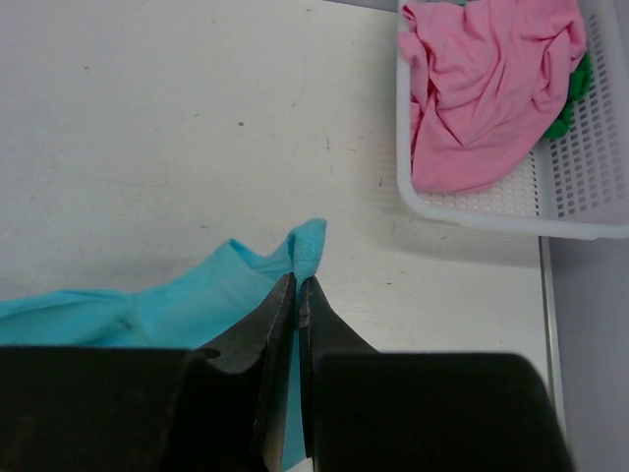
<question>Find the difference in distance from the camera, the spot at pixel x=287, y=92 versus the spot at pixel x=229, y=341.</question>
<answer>about 41.5 cm</answer>
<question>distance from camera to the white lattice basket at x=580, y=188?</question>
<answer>about 45.1 cm</answer>
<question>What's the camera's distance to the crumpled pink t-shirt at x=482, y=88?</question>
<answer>about 44.1 cm</answer>
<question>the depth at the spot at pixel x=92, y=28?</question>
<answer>about 49.6 cm</answer>
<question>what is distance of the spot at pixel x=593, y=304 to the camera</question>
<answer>about 44.0 cm</answer>
